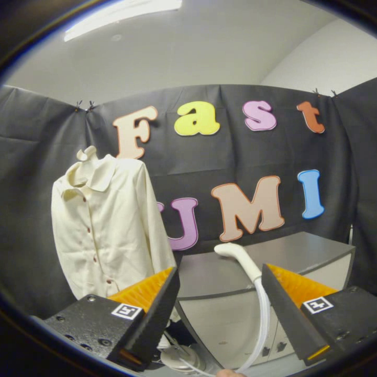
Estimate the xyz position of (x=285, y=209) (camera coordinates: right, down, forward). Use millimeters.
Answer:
(465, 116, 720)

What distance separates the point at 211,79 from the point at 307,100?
1100 mm

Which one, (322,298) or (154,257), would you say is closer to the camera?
(322,298)

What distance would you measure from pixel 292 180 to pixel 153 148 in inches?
28.43

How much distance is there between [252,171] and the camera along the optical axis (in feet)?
2.471

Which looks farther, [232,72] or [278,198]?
[232,72]

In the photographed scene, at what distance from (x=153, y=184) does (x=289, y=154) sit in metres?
0.707

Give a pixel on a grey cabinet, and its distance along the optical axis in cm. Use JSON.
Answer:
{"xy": [296, 251], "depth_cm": 40.8}

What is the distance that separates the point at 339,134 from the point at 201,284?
1048 mm

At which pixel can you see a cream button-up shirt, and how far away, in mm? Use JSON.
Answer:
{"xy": [108, 229], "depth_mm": 412}

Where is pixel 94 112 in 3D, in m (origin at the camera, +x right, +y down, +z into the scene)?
(-0.687, -0.586, 0.910)

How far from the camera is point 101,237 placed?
0.411 meters

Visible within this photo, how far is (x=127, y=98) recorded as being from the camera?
88.9 cm

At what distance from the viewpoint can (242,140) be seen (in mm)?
774

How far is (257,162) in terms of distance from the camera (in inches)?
29.73

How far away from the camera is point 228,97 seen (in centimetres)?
80.1

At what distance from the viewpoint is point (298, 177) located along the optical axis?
0.718 m

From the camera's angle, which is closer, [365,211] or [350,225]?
[365,211]

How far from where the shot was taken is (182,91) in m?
0.850
